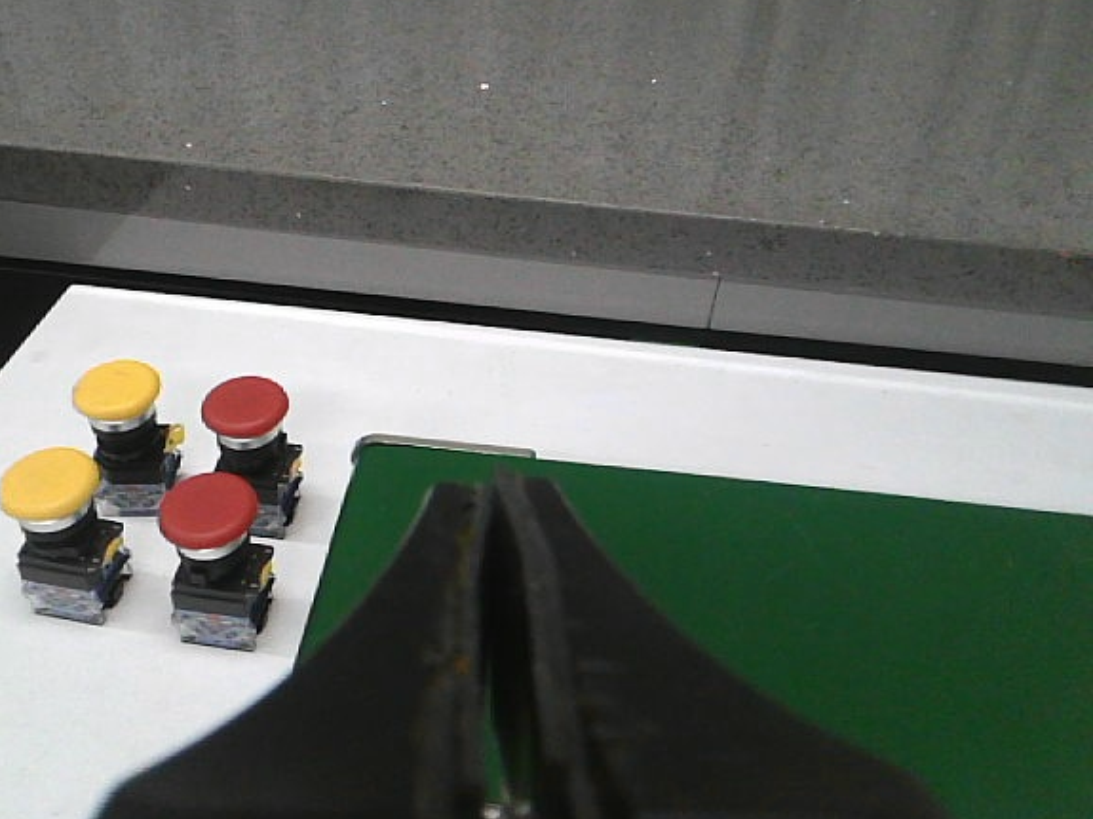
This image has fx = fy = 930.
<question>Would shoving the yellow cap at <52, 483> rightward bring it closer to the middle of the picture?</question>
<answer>Yes.</answer>
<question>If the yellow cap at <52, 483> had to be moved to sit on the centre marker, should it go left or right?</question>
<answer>Right.</answer>
